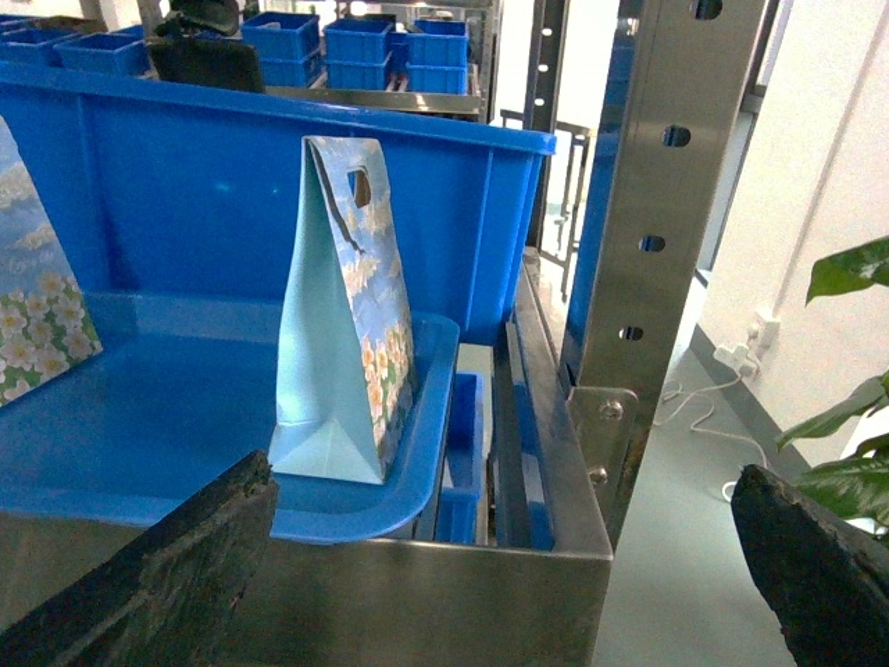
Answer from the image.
Question: My fingers vs the bag at 349,320: how far apart, left to right?
[A] 5.5 cm left [B] 5.5 cm right
Answer: [A] 5.5 cm left

Question: how far to the perforated steel post at 667,209 from the fingertips
[A] 20.2 cm [B] 64.8 cm [C] 36.2 cm
Answer: [A] 20.2 cm

Question: Robot self-check: advance 33 cm in gripper direction; still short of the bag at 349,320?
[A] No [B] Yes
Answer: [A] No

